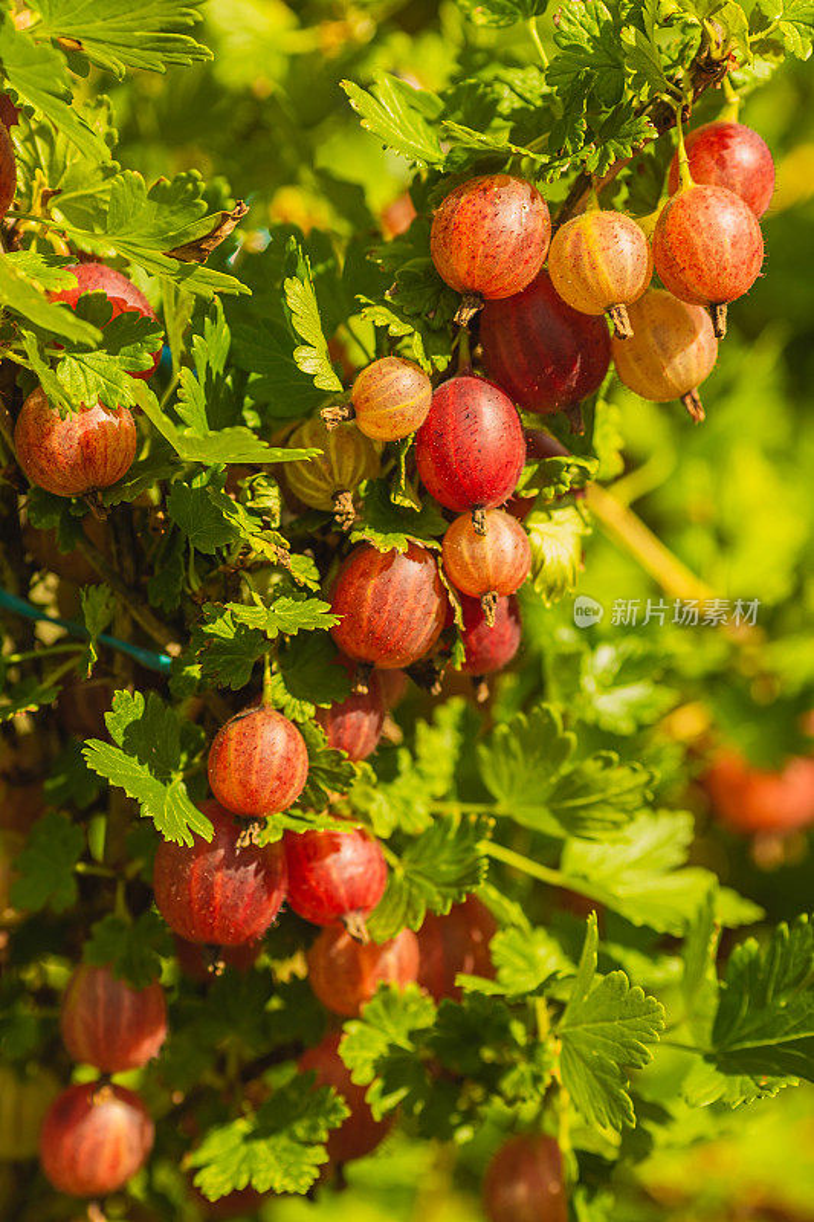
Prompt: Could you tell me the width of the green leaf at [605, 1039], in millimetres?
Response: Approx. 16 mm

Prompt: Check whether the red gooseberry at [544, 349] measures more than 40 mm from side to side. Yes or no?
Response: No

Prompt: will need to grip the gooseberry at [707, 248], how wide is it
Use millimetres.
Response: Approx. 17 mm

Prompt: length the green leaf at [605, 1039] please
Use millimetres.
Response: Approx. 35 mm

